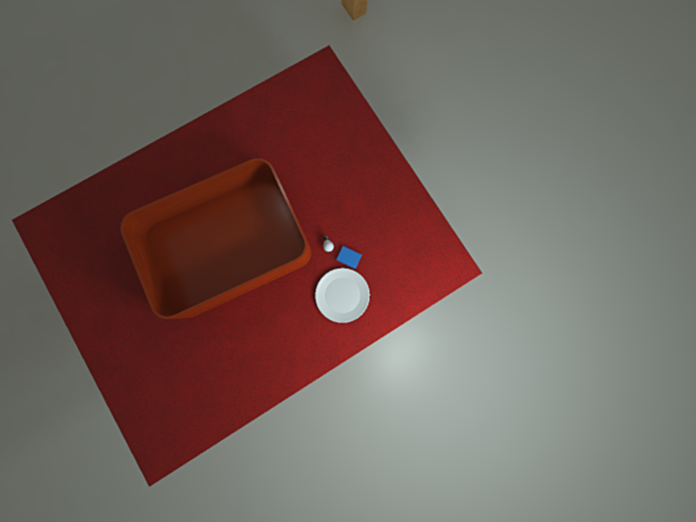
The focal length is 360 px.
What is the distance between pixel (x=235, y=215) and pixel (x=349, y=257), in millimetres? 317 mm
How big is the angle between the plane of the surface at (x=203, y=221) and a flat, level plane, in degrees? 0 deg
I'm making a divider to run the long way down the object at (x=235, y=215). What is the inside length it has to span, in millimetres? 366 mm
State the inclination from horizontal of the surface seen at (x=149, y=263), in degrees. 90 deg
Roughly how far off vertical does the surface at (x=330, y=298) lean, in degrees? 89 deg
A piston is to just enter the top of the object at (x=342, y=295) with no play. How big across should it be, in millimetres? 132 mm
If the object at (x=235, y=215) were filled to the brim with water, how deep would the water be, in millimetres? 102 mm
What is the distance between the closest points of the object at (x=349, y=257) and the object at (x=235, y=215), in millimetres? 66 mm
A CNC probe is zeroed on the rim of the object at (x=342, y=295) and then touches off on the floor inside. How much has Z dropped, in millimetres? 7 mm
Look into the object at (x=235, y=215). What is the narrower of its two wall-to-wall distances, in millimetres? 256 mm
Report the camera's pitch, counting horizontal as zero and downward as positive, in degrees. 82 deg
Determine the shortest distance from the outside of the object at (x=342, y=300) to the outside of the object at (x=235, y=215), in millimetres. 55 mm
